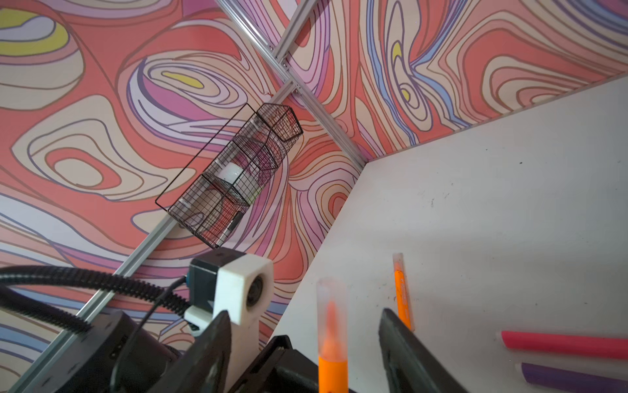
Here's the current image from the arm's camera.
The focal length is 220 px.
[request] If this shot were displayed mirrored, like a selfie preview, is the purple pen at pixel <539, 371> on the right or left of the orange pen at pixel <334, 378>?
[reply] left
[request] Would moving the orange pen at pixel <334, 378> a bit to the right, as the camera sees it, bring it sideways closer to the purple pen at pixel <539, 371>?
[reply] yes
[request] A gripper starting at the camera moves straight at a fixed speed. Which of the orange pen at pixel <334, 378> or the purple pen at pixel <539, 371> takes more time to reach?
[reply] the purple pen
[request] Is the sign of range_to(the orange pen at pixel <334, 378>) minus range_to(the purple pen at pixel <539, 371>) positive or negative?
[reply] negative
